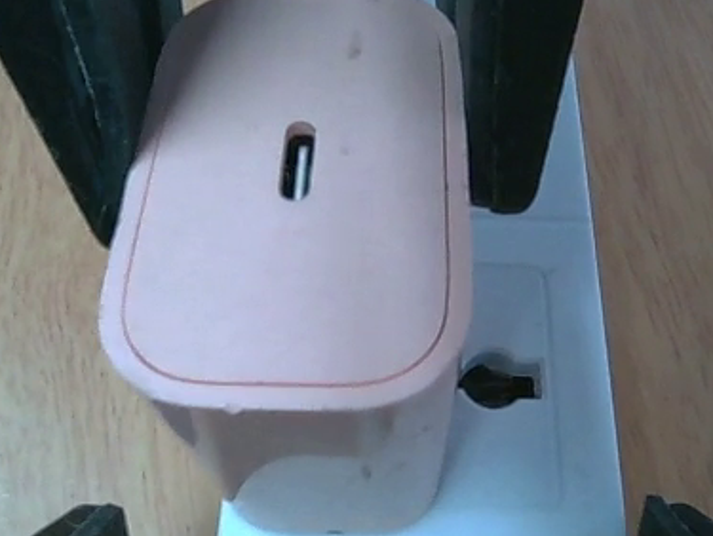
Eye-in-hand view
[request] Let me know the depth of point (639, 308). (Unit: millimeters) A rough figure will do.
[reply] 136 mm.
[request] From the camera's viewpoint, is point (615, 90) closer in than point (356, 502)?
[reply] Nope.
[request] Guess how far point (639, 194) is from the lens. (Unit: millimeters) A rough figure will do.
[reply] 148 mm.
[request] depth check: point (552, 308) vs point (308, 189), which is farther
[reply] Point (552, 308).
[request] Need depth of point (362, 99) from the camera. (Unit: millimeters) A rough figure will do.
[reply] 64 mm.
